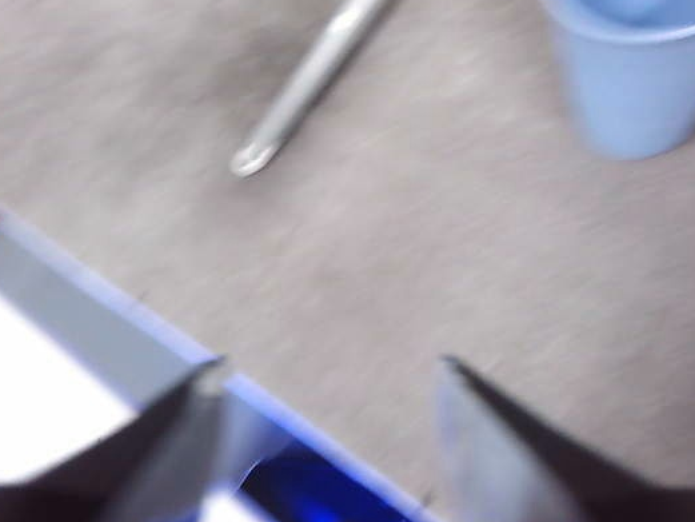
estimated depth of the point at 87,463 (centimeters) = 8.4
estimated depth of the point at 94,238 (centimeters) = 42.0
estimated depth of the point at 666,74 (centimeters) = 26.2
estimated depth of the point at 634,54 (centimeters) = 25.1
